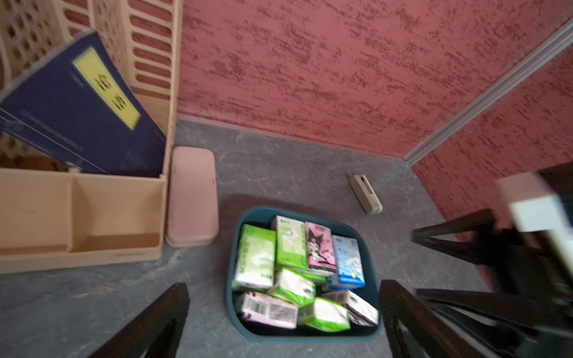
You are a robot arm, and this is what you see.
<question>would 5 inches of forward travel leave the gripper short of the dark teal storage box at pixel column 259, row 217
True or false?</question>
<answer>true</answer>
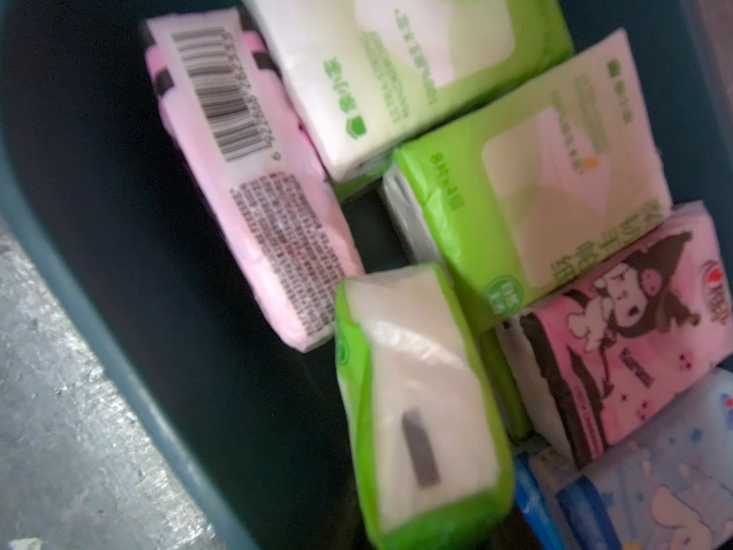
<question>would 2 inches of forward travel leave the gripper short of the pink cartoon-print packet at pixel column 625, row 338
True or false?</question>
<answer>false</answer>
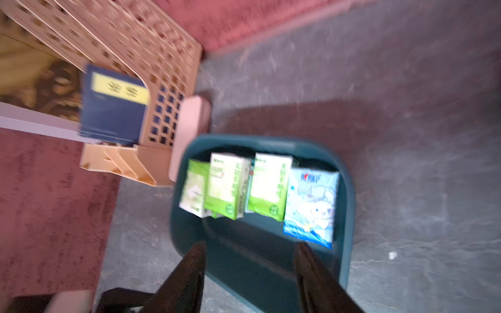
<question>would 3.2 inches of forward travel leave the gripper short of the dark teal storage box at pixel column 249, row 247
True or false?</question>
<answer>true</answer>
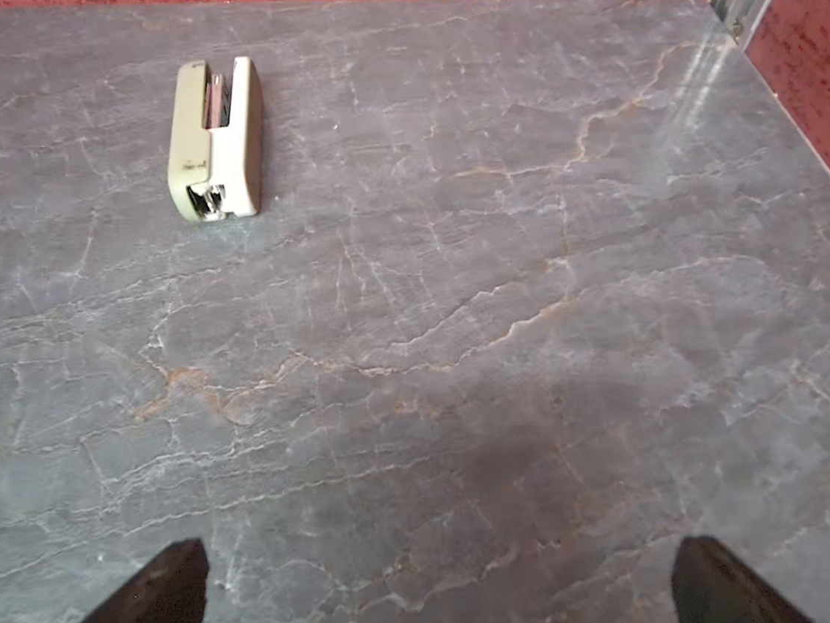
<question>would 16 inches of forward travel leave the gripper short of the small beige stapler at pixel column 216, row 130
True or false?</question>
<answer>false</answer>
